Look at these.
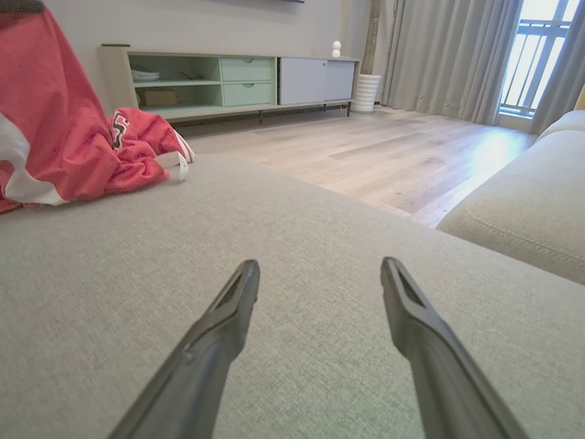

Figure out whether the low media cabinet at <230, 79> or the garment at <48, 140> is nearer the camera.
The garment.

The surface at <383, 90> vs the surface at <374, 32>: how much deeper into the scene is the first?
2.5ft.

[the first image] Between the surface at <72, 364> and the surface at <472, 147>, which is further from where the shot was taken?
The surface at <472, 147>.

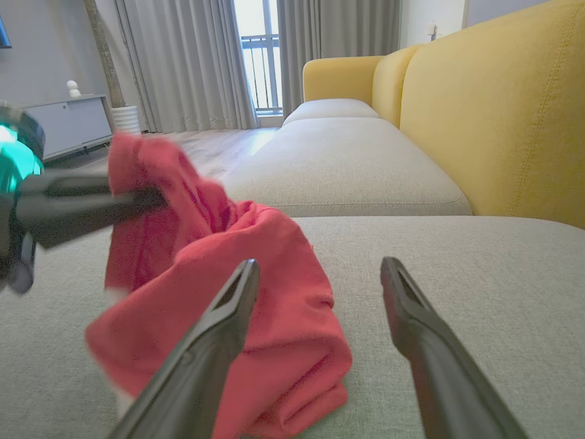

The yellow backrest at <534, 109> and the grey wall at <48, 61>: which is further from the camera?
The grey wall.

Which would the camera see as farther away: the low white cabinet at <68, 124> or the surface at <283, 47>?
The surface at <283, 47>.

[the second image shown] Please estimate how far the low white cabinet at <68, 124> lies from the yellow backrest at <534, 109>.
9.5ft.

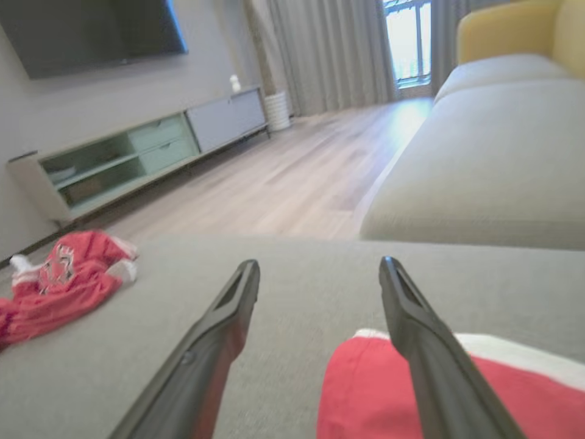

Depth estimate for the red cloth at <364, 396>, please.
0.5ft.

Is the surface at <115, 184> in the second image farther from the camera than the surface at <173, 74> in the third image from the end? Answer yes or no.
No.

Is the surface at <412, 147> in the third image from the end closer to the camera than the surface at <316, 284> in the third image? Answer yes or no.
No.

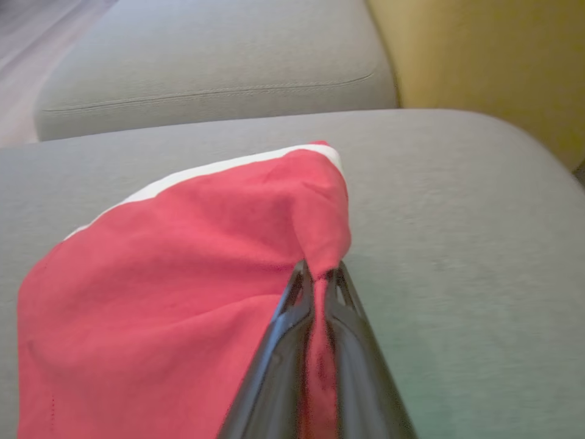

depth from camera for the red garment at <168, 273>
0.5ft.

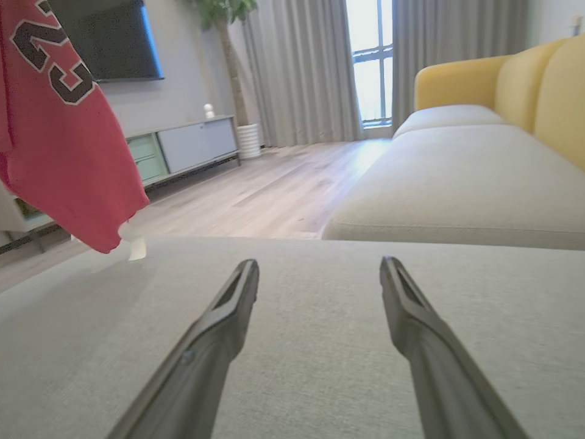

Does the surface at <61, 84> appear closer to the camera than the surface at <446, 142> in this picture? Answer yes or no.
Yes.

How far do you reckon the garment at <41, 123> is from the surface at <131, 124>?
8.4ft.

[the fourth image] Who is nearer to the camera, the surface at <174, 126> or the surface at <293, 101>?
The surface at <174, 126>.

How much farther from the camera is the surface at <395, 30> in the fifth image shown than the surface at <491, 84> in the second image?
8.5ft.

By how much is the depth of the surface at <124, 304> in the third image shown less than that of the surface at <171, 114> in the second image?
11.2ft.

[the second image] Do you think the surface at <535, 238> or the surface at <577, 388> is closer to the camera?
The surface at <577, 388>.

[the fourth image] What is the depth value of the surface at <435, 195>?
0.7ft.

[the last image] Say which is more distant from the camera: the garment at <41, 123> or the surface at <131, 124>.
The surface at <131, 124>.

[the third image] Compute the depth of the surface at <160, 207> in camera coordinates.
6.7ft.

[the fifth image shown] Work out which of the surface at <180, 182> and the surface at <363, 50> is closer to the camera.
The surface at <180, 182>.

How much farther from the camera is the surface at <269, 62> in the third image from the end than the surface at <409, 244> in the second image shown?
9.9ft.

